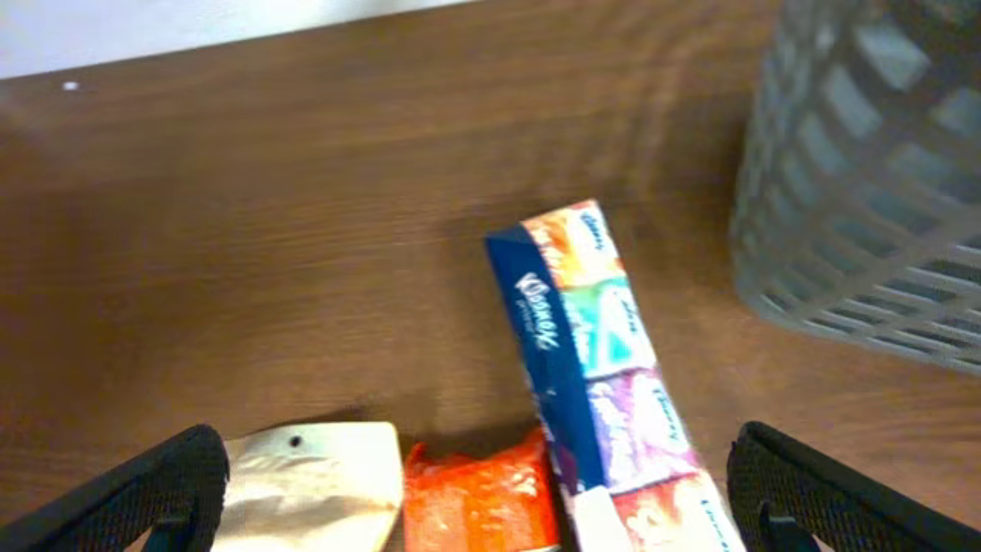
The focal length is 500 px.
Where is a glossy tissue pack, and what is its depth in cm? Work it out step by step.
Location: (638, 489)
Edges: (543, 423), (659, 374)
Span in the image = √((659 - 543)² + (423 - 374)²) = 126 px
Physical span ≈ 6.5 cm
Depth = focal length · physical span / span in the image = 500 · 6.5 / 126 = 25.8 cm
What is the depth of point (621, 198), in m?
0.36
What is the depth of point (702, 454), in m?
0.29
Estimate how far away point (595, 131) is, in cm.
38.8
